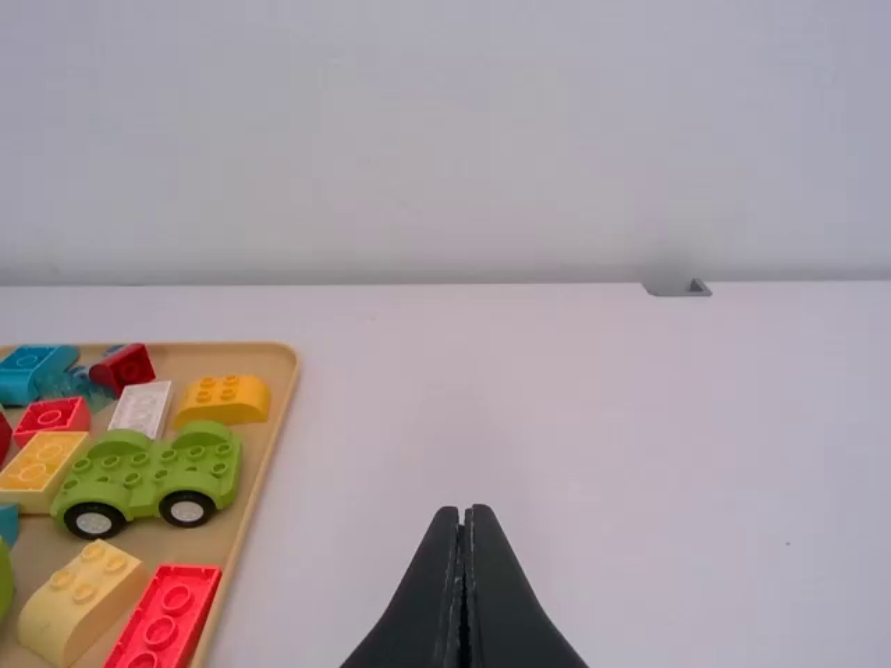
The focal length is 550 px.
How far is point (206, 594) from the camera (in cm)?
26.2
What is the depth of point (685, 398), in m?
0.413
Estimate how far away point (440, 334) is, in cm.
48.3
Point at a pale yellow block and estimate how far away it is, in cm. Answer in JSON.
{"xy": [82, 606], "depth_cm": 25.0}
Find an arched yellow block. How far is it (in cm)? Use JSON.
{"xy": [226, 401], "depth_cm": 37.4}
